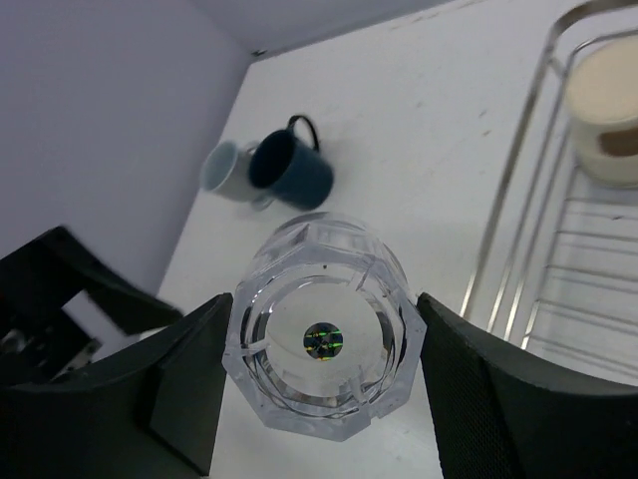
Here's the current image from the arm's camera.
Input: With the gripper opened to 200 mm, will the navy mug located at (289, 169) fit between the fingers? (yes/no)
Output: yes
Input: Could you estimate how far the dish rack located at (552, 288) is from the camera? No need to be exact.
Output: 327 mm
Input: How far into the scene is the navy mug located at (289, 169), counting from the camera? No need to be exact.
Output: 481 mm
